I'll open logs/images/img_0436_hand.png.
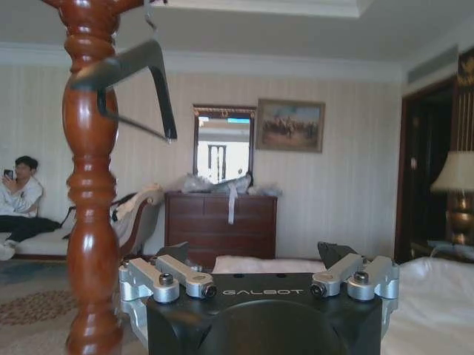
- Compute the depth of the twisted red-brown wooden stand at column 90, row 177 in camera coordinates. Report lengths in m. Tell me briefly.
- It's 0.45 metres away.
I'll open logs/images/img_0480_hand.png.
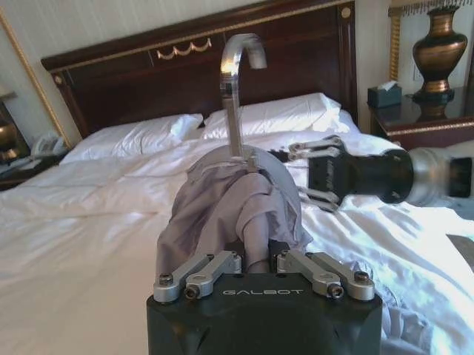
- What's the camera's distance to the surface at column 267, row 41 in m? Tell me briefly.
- The depth is 1.64 metres.
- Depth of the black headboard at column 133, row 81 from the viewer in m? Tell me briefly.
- About 1.89 metres.
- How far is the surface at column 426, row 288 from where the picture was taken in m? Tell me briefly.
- The surface at column 426, row 288 sits about 0.55 metres away.
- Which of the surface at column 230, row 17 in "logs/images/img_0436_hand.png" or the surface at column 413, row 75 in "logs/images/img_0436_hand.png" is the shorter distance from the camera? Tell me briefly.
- The surface at column 230, row 17 in "logs/images/img_0436_hand.png".
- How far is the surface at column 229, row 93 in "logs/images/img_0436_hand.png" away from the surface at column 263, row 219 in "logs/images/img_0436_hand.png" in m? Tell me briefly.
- The distance is about 1.56 metres.
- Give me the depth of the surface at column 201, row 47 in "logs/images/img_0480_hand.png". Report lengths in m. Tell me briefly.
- Somewhere near 1.71 metres.
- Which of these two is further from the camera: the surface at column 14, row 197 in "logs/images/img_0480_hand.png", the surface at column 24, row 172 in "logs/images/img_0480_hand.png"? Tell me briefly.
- The surface at column 24, row 172 in "logs/images/img_0480_hand.png" sits farther back.
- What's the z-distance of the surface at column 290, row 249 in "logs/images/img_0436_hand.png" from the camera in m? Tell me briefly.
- The surface at column 290, row 249 in "logs/images/img_0436_hand.png" sits about 3.58 metres away.
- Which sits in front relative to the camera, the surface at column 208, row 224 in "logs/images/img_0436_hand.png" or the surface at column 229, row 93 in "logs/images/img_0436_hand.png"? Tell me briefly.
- Going with the surface at column 208, row 224 in "logs/images/img_0436_hand.png".
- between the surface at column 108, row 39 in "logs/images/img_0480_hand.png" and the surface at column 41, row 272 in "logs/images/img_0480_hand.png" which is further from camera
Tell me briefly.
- The surface at column 108, row 39 in "logs/images/img_0480_hand.png" is more distant.
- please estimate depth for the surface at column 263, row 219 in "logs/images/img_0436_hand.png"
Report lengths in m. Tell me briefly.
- Looks like 3.06 metres.
